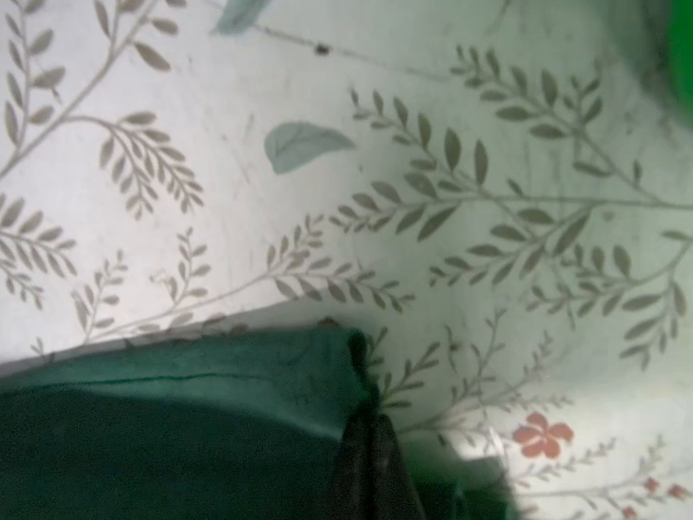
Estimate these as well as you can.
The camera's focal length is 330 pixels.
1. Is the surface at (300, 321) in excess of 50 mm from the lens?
yes
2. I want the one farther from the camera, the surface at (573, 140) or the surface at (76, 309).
the surface at (76, 309)
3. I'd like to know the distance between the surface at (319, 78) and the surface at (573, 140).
62 mm
